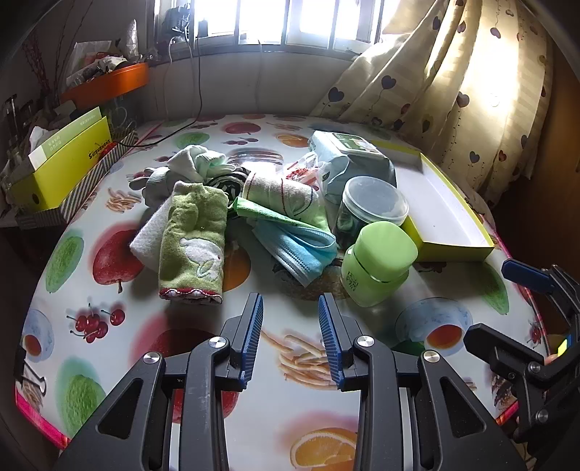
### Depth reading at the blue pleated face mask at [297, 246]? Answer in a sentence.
Seen from the camera, the blue pleated face mask at [297, 246] lies at a depth of 0.196 metres.

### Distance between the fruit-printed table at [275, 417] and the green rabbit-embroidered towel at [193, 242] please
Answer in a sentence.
The distance separating the fruit-printed table at [275, 417] and the green rabbit-embroidered towel at [193, 242] is roughly 0.151 metres.

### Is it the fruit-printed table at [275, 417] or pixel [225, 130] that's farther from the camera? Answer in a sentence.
Measured from the camera, the farther of the fruit-printed table at [275, 417] and pixel [225, 130] is pixel [225, 130].

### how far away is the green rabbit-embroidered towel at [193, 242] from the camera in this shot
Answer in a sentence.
Along the camera's viewing axis, the green rabbit-embroidered towel at [193, 242] is 0.173 metres out.

